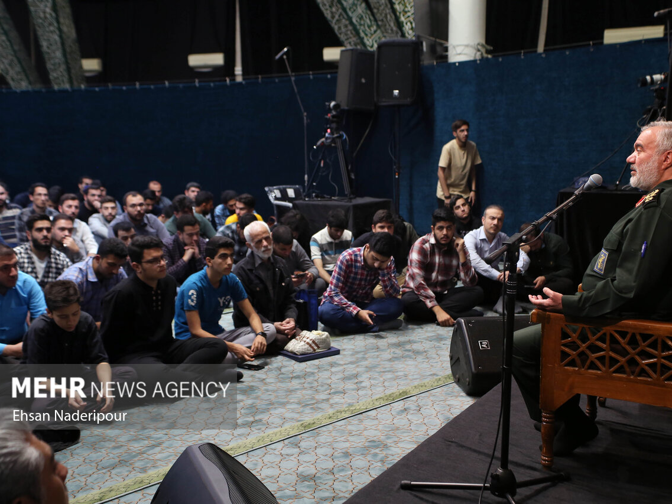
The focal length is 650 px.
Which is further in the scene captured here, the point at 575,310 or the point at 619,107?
the point at 619,107

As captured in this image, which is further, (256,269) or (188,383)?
(256,269)

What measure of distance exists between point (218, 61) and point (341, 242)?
621 cm

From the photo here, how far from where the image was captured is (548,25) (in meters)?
8.96

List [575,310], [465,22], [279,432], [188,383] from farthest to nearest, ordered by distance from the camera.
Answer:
1. [465,22]
2. [188,383]
3. [279,432]
4. [575,310]

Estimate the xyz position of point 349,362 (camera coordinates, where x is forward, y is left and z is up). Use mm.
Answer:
(4136, -83, -706)

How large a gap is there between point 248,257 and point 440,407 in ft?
5.79

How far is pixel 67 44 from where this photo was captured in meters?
10.0

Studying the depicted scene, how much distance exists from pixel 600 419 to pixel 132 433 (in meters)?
2.15

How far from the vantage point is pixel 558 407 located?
2.42 metres

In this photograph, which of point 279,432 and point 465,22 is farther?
point 465,22

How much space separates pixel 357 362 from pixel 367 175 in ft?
14.3

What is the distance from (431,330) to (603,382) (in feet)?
8.49

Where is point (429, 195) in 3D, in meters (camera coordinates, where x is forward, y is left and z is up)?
(7.64, -1.10, 0.66)

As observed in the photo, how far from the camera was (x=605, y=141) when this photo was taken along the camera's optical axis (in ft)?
20.5

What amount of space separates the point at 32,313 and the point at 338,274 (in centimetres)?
209

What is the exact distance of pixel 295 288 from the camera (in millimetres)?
4715

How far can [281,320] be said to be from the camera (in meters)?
4.52

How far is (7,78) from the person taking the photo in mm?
10353

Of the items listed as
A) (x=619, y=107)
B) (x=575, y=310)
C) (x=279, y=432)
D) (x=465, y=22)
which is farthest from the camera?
(x=465, y=22)

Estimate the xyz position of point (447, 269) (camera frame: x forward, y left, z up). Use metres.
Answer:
(5.16, -0.89, -0.14)

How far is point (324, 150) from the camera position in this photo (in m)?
8.28

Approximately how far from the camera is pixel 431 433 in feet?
9.81
